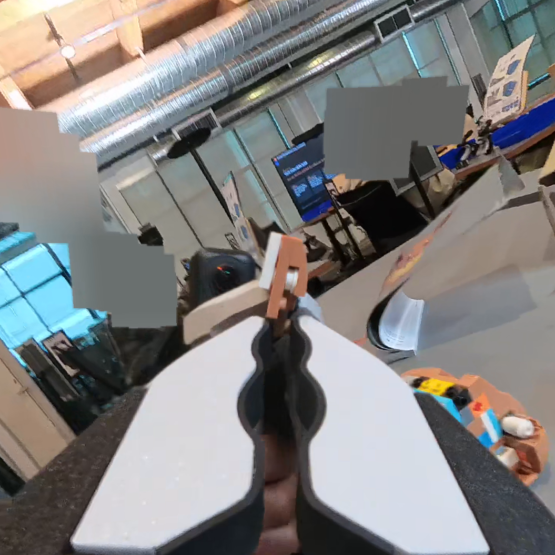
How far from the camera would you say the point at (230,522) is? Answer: 6.3 cm
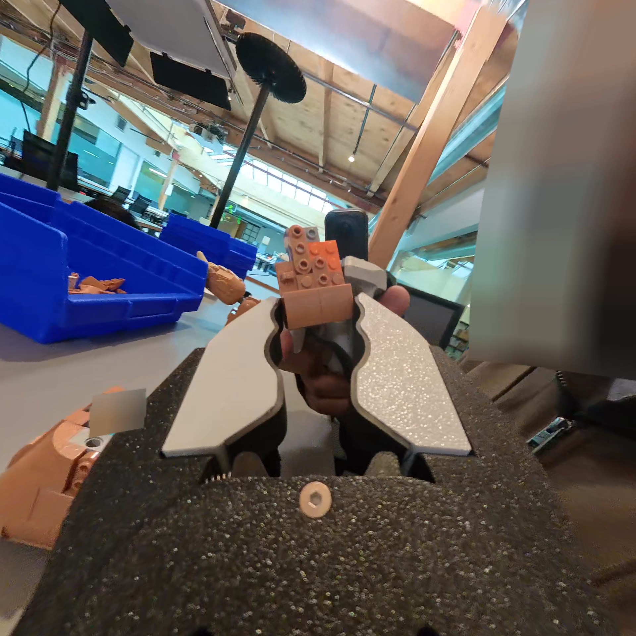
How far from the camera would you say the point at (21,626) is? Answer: 4.0 cm
